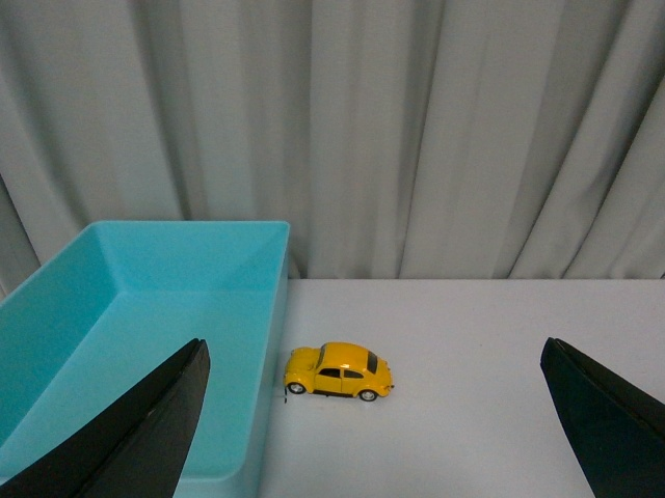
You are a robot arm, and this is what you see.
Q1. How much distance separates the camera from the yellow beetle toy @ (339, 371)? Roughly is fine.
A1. around 39 cm

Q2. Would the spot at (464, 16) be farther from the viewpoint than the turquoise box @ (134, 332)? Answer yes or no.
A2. no

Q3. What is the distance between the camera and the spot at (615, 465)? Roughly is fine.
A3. around 8 cm

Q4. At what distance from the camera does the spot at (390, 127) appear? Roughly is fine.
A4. around 45 cm

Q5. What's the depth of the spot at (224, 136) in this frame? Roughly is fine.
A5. around 45 cm

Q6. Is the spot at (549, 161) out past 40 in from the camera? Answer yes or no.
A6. no

